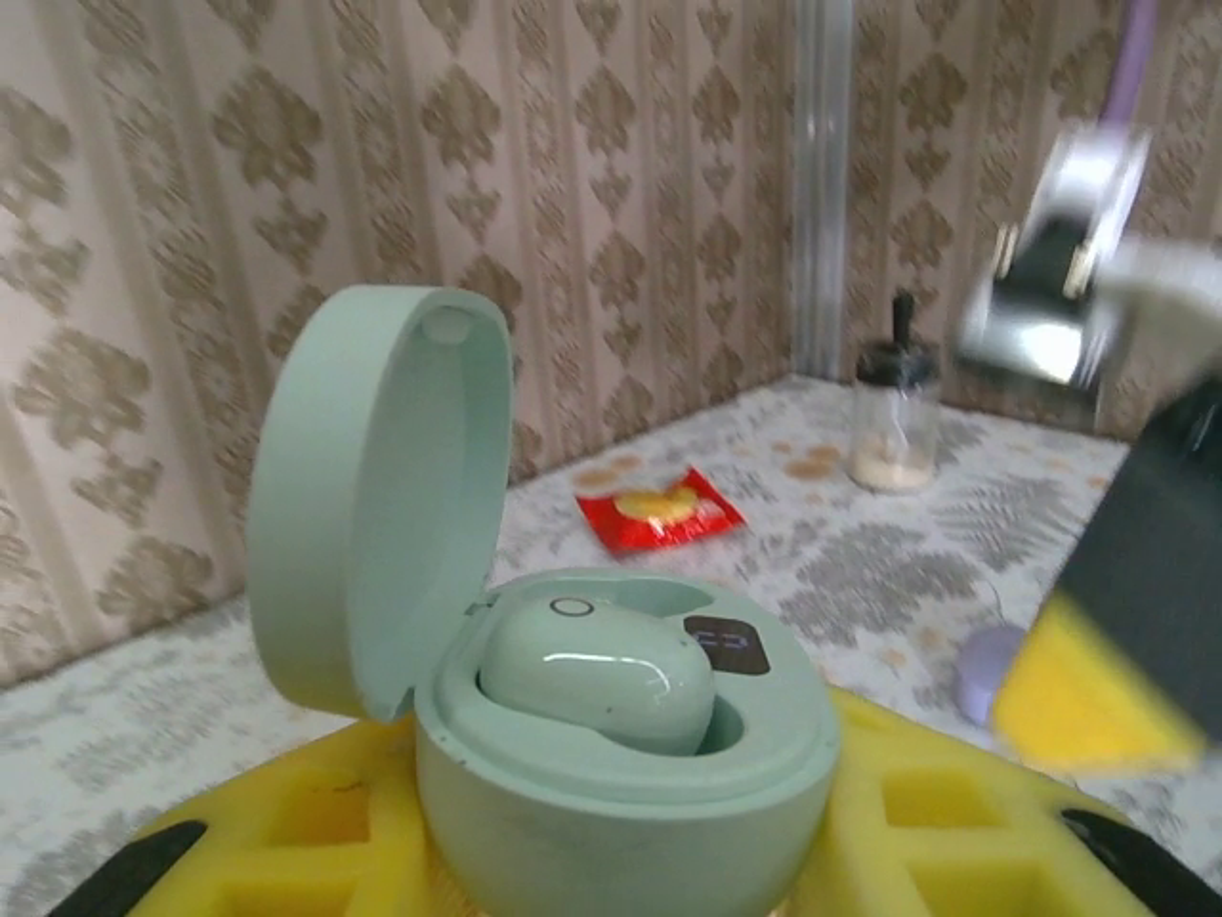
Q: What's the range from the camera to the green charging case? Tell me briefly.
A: Estimated at 5.3 cm.
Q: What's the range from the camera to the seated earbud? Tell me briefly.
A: Estimated at 6.2 cm.
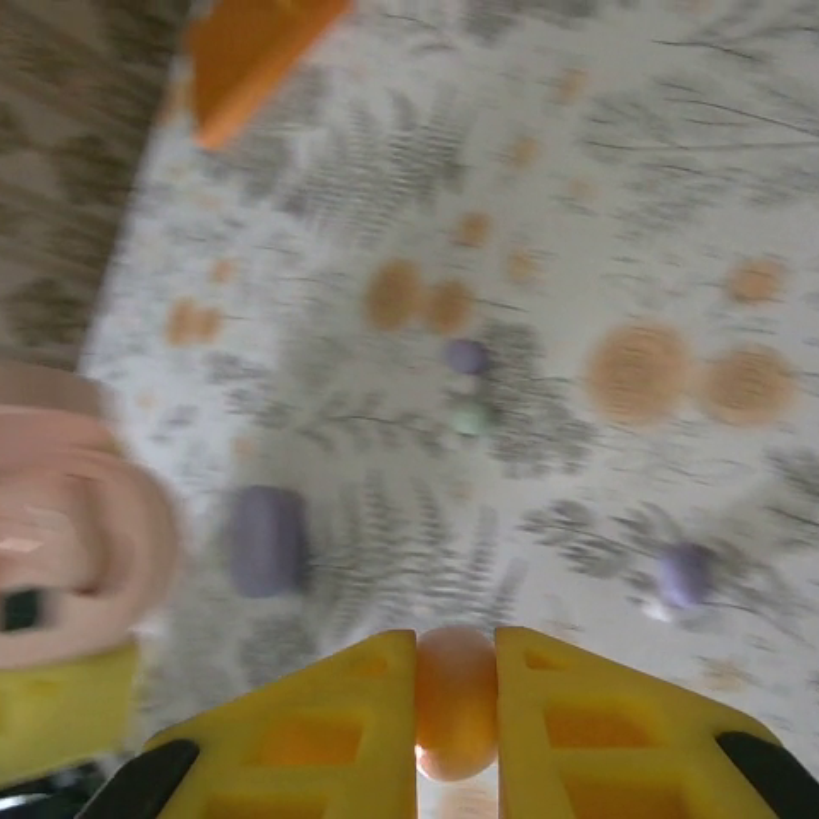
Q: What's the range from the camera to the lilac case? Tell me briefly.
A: Estimated at 34.3 cm.
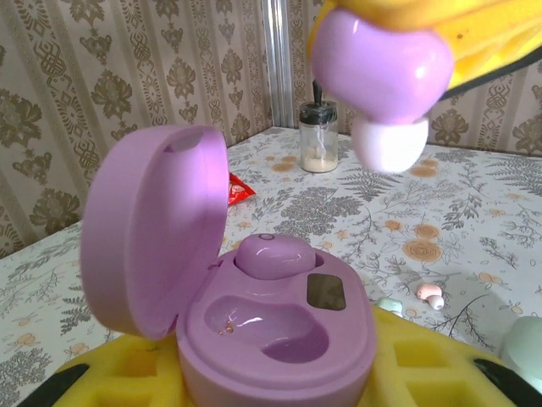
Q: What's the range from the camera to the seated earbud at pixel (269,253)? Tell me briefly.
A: Estimated at 8.2 cm.
